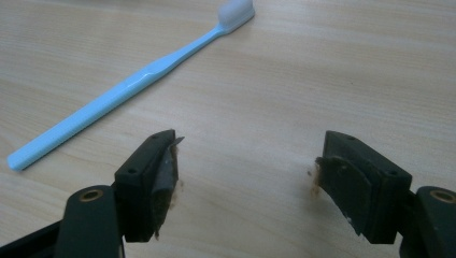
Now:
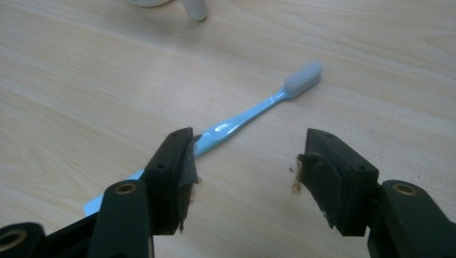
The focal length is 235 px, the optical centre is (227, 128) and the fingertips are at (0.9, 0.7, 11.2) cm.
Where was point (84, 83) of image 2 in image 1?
[23, 48]
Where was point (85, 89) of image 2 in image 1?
[23, 54]
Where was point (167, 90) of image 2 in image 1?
[108, 43]
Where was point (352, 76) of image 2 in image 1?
[284, 8]
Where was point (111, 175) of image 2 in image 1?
[43, 127]
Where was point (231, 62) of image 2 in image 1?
[169, 12]
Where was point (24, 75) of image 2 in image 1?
out of view
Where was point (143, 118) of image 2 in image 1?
[83, 71]
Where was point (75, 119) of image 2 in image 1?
[10, 82]
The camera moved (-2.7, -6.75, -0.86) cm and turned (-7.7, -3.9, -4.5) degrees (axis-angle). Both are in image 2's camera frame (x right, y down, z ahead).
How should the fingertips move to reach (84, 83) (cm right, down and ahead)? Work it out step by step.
In image 1: (23, 48)
Lens distortion: small
Without the rotation = (23, 48) rotated by (7.7, 3.9, 4.5) degrees = (47, 1)
Disparity in y = 1 - 83 = -82 px
Pixels from centre = 1 - 128 = -127 px
Depth = (focal length * move down - pixels from centre * move ahead) / disparity = (235 * (-6.75) - (-127) * (-0.86)) / (-82) = (-1586.25 - 109.22) / (-82) = -1695.47 / (-82) = 20.7 cm
Right of the camera ~ -12.8 cm
Down from the camera ~ -4.1 cm
Offset = (right, down, depth) - fingertips = (-12.8, -4.1, 20.7) - (0.9, 0.7, 11.2) = (-13.7, -4.8, 9.5) cm
Between the fingers? no
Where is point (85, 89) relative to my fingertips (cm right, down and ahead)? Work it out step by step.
In image 1: (23, 54)
Lens distortion: small
Without the rotation = (23, 54) rotated by (7.7, 3.9, 4.5) degrees = (47, 7)
Disparity in y = 7 - 89 = -82 px
Pixels from centre = 7 - 128 = -121 px
Depth = (focal length * move down - pixels from centre * move ahead) / disparity = (235 * (-6.75) - (-121) * (-0.86)) / (-82) = (-1586.25 - 104.06) / (-82) = -1690.31 / (-82) = 20.6 cm
Right of the camera ~ -12.6 cm
Down from the camera ~ -3.5 cm
Offset = (right, down, depth) - fingertips = (-12.6, -3.5, 20.6) - (0.9, 0.7, 11.2) = (-13.5, -4.2, 9.4) cm
Between the fingers? no
